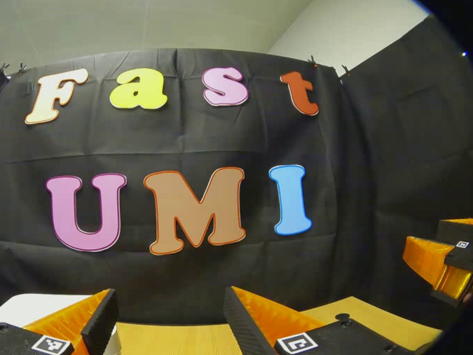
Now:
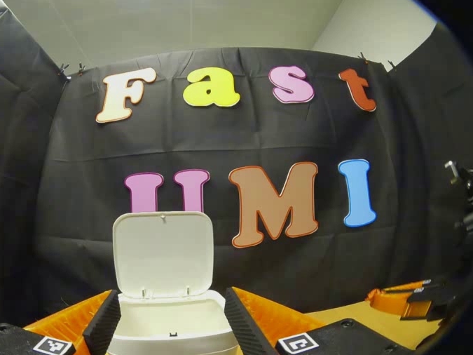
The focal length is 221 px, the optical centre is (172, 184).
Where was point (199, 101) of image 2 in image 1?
[124, 103]
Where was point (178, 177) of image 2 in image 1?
[96, 181]
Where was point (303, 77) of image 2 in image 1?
[238, 79]
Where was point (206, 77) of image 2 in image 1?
[136, 78]
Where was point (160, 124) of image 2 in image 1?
[83, 126]
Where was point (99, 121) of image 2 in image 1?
[27, 123]
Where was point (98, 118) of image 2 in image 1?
[27, 119]
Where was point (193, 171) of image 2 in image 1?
[111, 175]
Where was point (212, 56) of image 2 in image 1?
[147, 57]
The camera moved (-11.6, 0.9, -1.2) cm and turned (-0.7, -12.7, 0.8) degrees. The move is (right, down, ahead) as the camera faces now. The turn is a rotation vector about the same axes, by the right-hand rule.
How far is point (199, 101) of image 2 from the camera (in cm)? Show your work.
Match in image 1: (124, 103)
Lens distortion: too large to triangulate
Estimated depth ≈ 81.7 cm
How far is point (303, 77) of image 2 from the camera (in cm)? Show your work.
Match in image 1: (238, 79)
Lens distortion: too large to triangulate
Estimated depth ≈ 71.9 cm
